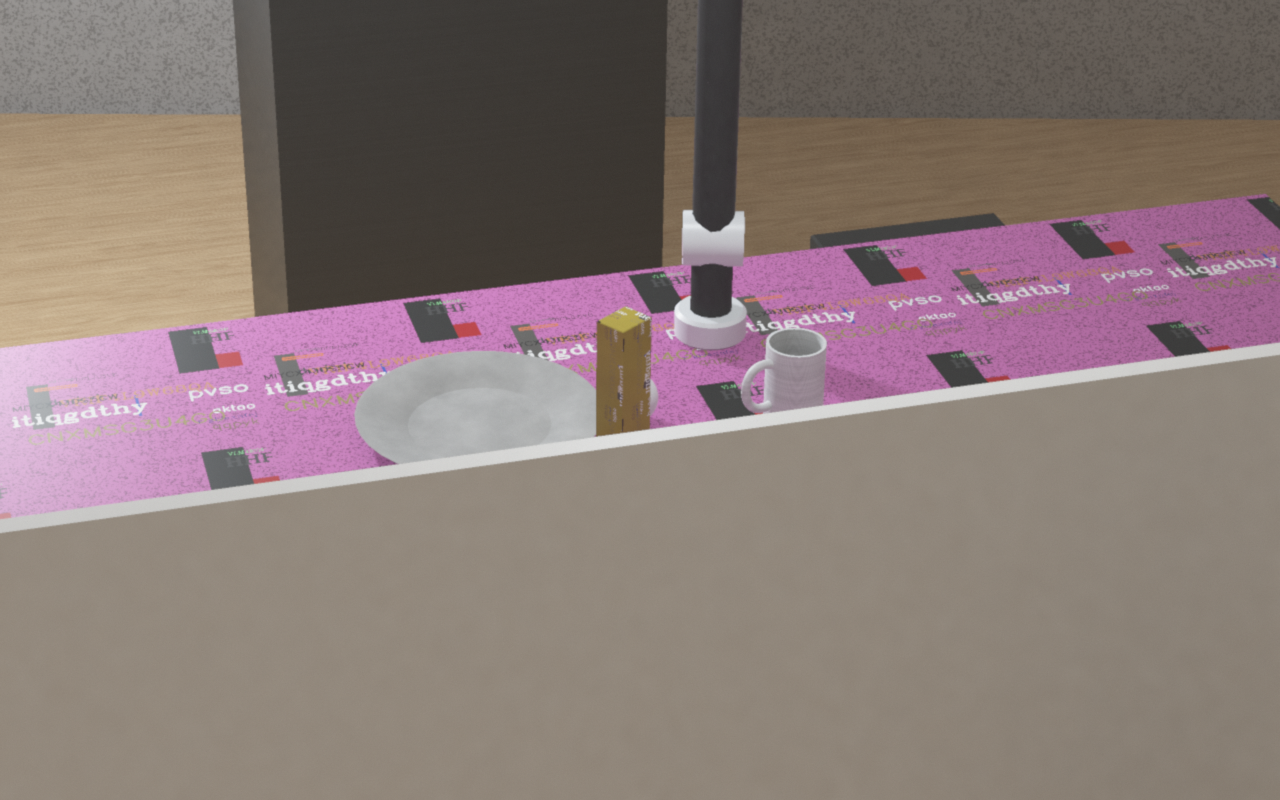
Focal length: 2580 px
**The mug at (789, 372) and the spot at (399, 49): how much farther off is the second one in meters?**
1.20

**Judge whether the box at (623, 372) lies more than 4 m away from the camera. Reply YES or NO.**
NO.

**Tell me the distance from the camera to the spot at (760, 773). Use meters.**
2.37

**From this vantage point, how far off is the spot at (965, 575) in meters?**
2.33

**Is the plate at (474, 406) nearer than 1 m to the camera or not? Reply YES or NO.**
NO.

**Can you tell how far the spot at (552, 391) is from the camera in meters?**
2.84

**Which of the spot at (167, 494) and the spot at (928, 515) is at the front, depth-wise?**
spot at (928, 515)

